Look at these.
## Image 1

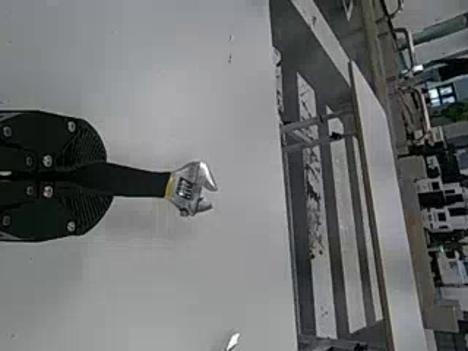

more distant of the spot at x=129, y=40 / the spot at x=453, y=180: the spot at x=453, y=180
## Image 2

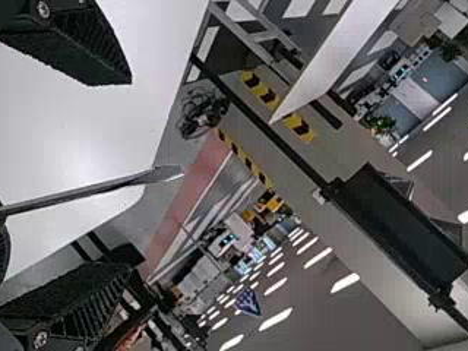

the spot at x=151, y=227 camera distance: 449.6 centimeters
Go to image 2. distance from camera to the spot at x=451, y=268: 154.1 centimeters
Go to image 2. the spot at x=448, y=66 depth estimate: 1173.7 centimeters
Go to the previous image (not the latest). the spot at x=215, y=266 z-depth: 34.9 centimeters
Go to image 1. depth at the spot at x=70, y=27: 25.5 centimeters
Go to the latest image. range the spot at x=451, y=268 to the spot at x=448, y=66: 1331.0 centimeters
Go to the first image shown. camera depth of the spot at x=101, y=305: 23.3 centimeters
